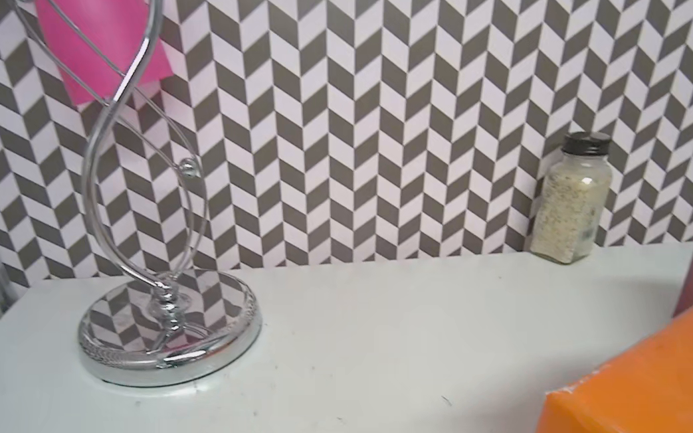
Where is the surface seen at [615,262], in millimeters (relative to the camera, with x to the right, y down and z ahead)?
(275, 49, 494)

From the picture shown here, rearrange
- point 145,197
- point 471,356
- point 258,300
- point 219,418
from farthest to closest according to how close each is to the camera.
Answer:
point 145,197
point 258,300
point 471,356
point 219,418

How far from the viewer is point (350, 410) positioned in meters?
0.283

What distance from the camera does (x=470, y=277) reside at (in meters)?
0.451

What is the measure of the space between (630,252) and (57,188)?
60.3 cm

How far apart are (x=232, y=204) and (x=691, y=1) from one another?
0.474 metres

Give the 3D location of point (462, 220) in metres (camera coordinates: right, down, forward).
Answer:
(0.128, 0.009, 0.523)

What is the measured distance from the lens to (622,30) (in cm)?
49.6

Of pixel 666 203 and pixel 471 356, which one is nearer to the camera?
pixel 471 356

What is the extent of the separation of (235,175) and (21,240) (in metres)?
0.234

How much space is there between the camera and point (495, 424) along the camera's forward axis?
0.910 ft

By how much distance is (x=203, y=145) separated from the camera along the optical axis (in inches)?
17.67

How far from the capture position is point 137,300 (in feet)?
1.167

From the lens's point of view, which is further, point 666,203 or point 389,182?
point 666,203

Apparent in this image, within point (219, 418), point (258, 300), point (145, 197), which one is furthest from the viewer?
point (145, 197)

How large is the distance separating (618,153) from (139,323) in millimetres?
516

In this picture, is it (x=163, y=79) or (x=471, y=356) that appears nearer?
(x=471, y=356)

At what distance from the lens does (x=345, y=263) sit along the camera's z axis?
0.470m

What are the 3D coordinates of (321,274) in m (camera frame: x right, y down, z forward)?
(-0.026, 0.057, 0.447)

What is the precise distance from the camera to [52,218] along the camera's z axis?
43.7 cm

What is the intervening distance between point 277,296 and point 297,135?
0.154 meters

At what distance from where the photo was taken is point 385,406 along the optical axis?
288mm

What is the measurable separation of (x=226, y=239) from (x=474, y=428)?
30.7 cm
